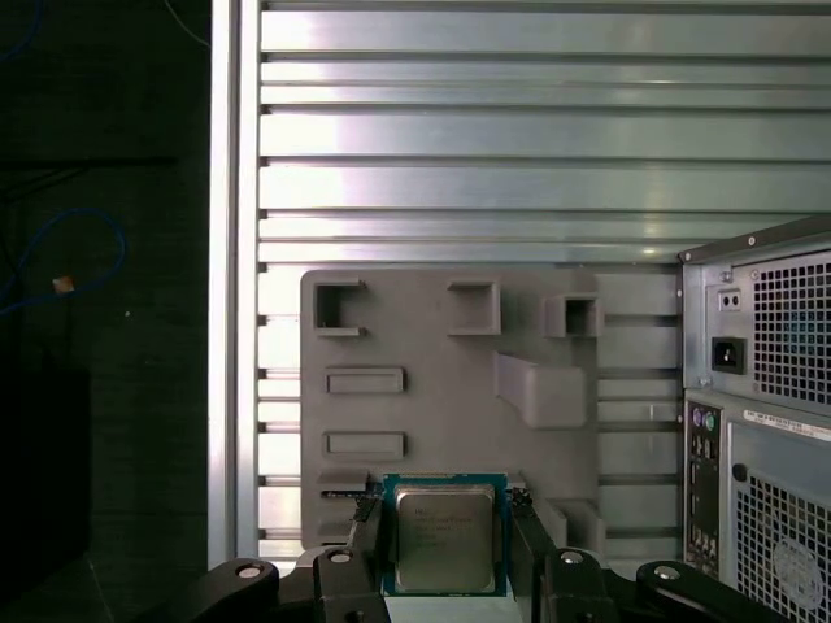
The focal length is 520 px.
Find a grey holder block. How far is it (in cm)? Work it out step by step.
Location: (547, 395)
Edge pixels: (540, 366), (540, 428)
Span in the image = 428 − 366 = 62 px
Real span ≈ 2.9 cm
Depth = focal length × real span ÷ span in the image = 520 × 2.9 ÷ 62 = 24.3 cm
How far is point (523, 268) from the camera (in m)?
0.386
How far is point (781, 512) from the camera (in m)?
0.277
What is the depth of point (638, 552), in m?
0.382
